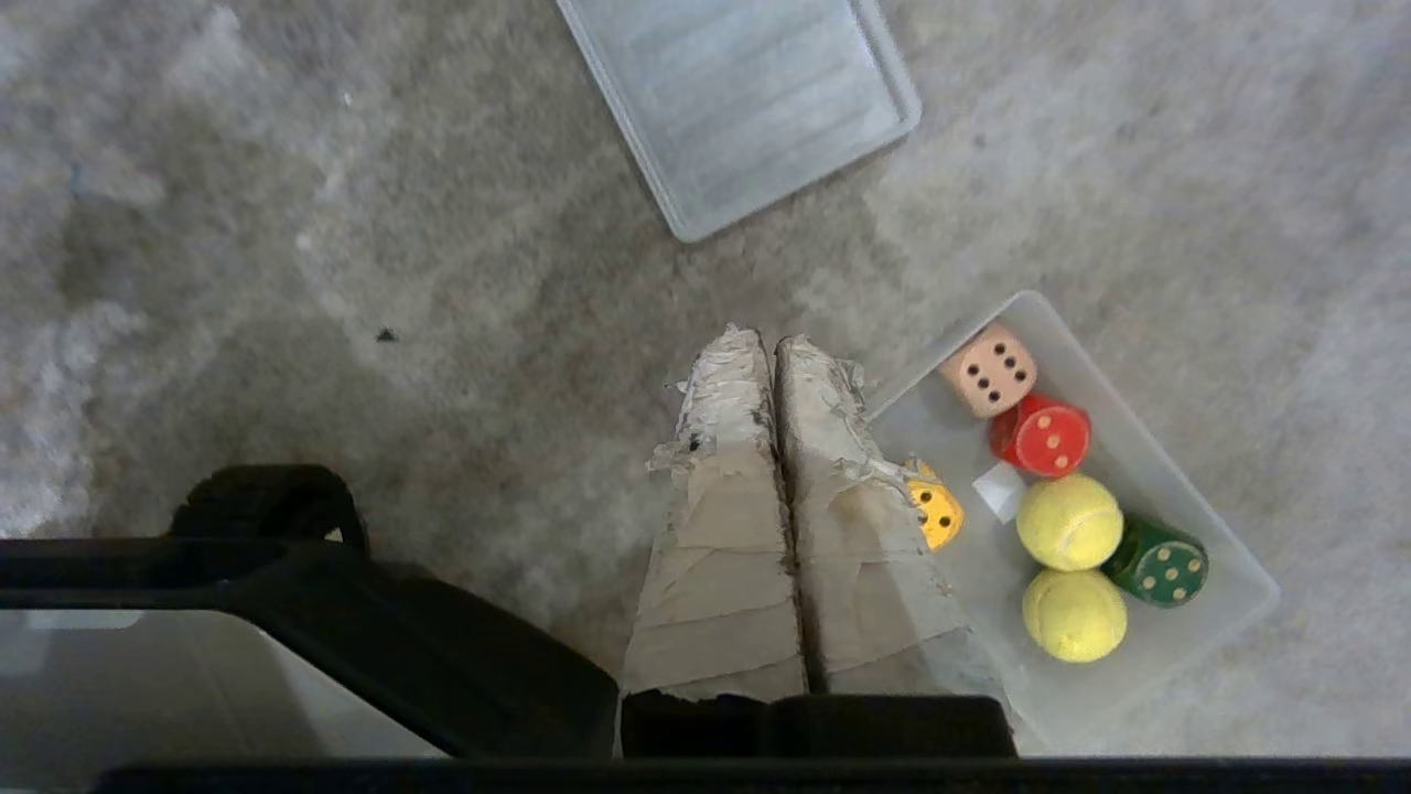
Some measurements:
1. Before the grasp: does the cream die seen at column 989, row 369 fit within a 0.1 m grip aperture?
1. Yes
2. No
1
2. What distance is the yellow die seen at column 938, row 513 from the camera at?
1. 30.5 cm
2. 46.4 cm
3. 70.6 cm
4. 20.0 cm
2
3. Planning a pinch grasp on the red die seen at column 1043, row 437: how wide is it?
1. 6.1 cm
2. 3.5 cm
1
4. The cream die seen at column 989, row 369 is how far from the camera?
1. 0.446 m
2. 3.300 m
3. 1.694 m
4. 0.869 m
1
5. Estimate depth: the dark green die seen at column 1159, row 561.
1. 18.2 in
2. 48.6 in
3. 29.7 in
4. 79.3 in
1
